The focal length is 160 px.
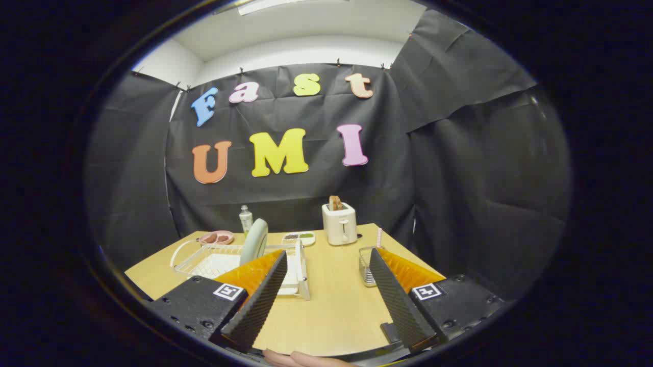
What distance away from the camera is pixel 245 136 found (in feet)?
3.00

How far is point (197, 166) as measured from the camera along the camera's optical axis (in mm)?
836

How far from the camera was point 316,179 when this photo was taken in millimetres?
1005

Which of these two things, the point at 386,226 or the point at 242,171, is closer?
the point at 242,171

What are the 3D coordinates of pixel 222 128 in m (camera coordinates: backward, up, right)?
(-0.874, 0.466, -0.751)

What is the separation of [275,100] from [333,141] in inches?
21.52

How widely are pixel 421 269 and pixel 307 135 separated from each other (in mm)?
1031

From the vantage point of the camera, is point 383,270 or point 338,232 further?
point 338,232

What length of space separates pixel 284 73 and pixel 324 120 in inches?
24.44

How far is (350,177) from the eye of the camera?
41.19 inches

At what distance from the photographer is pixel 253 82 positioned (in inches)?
35.44

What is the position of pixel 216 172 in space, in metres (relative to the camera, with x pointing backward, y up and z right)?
(-0.874, 0.109, -0.746)

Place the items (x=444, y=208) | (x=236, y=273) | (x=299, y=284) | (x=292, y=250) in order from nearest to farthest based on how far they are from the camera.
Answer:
(x=236, y=273) → (x=299, y=284) → (x=292, y=250) → (x=444, y=208)

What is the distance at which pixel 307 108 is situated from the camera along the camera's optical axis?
99.2 cm

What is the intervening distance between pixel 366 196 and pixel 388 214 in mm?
222

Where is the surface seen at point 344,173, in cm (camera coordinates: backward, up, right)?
(-103.9, 9.9, 8.4)

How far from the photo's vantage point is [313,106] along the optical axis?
100.2cm

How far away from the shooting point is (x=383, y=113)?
1065mm

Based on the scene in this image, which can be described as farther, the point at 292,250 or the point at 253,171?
the point at 253,171

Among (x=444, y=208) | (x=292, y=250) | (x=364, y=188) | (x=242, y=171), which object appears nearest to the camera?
(x=292, y=250)

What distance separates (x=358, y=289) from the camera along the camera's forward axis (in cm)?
35.4

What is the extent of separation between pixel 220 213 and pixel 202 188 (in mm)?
238

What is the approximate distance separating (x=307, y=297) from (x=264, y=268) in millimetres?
322
